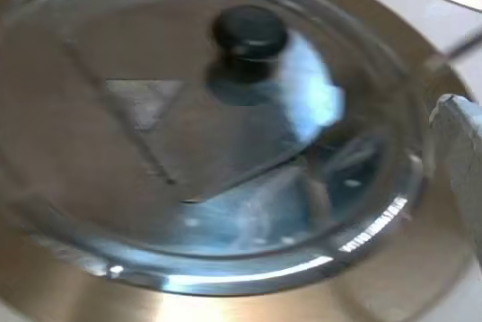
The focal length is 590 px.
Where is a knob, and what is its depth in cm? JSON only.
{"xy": [249, 28], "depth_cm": 30.1}
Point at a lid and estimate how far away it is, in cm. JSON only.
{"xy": [197, 174], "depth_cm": 26.4}
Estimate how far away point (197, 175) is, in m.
0.263
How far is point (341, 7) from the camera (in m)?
0.369
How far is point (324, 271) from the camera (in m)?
0.236
